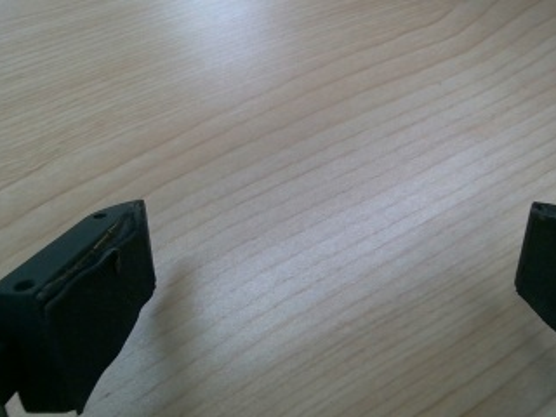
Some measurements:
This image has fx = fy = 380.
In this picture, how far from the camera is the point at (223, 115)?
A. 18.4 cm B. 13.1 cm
B
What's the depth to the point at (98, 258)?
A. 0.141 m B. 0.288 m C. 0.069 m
C
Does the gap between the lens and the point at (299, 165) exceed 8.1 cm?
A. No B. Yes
B
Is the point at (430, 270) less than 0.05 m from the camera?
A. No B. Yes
A
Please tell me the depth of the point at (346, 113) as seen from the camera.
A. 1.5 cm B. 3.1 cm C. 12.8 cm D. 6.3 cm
C
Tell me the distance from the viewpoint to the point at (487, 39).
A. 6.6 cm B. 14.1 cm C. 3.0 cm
B
